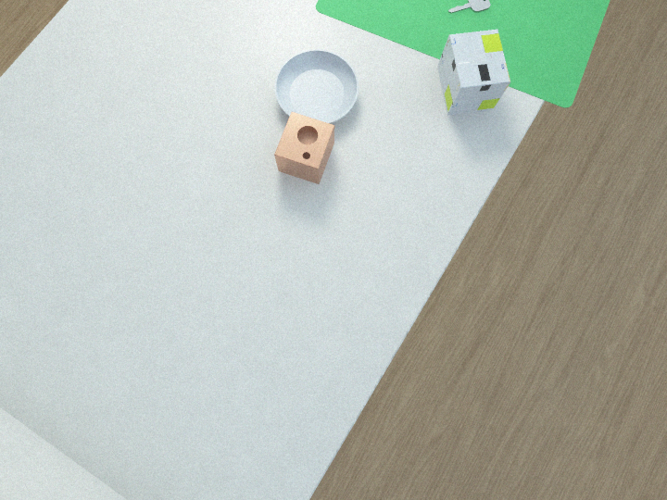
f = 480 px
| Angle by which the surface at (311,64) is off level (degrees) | 33° |
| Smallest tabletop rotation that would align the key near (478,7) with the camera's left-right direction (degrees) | 19° |
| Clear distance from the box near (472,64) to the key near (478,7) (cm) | 7.9 centimeters |
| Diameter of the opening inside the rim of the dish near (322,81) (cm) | 10.6 centimeters |
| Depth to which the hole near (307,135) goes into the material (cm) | 1.3 centimeters |
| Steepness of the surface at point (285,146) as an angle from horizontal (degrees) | 0° |
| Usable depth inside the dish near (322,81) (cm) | 1.9 centimeters |
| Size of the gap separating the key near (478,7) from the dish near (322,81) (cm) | 17.2 centimeters |
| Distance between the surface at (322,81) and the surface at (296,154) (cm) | 14.1 centimeters |
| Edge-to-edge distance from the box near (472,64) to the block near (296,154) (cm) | 15.8 centimeters |
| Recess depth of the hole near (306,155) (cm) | 1.5 centimeters |
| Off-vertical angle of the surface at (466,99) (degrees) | 0° |
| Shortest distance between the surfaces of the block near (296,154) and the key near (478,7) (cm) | 25.9 centimeters |
